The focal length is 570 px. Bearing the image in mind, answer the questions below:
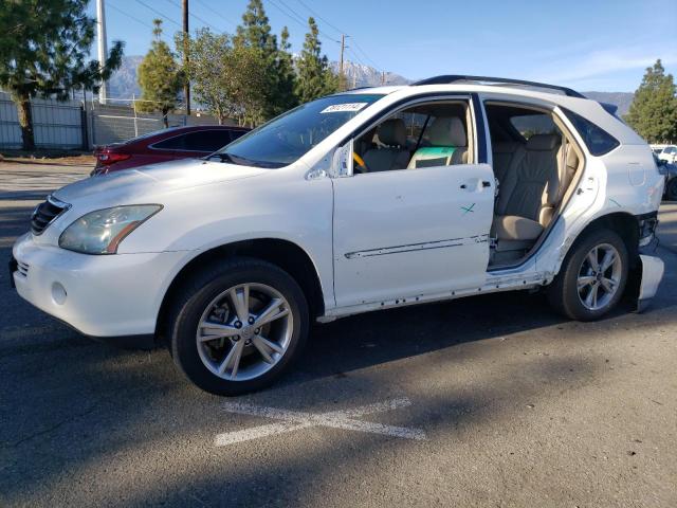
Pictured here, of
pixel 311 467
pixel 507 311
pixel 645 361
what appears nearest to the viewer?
pixel 311 467

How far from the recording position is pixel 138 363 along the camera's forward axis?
151 inches

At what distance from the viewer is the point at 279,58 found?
44219 millimetres

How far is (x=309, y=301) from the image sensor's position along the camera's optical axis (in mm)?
3676

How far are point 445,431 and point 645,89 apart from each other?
5830cm

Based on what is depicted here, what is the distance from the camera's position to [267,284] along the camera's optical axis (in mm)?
3359

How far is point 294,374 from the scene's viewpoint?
380cm

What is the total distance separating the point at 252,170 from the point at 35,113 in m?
28.0

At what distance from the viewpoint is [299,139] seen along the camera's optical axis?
3.97 meters

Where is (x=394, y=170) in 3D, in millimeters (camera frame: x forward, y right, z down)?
(3773, 368, -550)

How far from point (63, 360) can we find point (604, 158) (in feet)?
14.5

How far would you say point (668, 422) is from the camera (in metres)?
3.31

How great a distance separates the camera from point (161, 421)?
10.2 ft

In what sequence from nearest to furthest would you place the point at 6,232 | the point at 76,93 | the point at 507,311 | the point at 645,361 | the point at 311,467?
the point at 311,467
the point at 645,361
the point at 507,311
the point at 6,232
the point at 76,93

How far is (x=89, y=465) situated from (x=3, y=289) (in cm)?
329

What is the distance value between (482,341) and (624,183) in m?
1.81

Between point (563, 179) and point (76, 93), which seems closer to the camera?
point (563, 179)

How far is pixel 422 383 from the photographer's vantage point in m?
3.69

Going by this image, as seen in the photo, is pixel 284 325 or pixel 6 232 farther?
pixel 6 232

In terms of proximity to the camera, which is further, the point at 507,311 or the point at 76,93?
the point at 76,93

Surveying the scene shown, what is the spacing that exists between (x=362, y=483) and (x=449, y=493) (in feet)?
1.31

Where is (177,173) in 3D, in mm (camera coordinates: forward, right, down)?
(3668, -1039, -521)

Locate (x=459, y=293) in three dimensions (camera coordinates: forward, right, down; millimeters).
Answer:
(4082, 868, 284)
